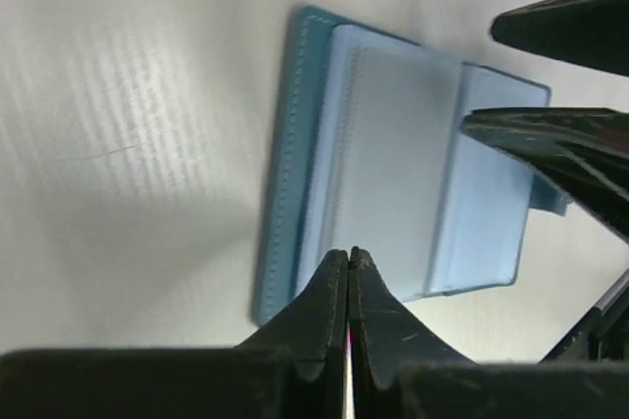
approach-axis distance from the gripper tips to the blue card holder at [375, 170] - 4.3 centimetres
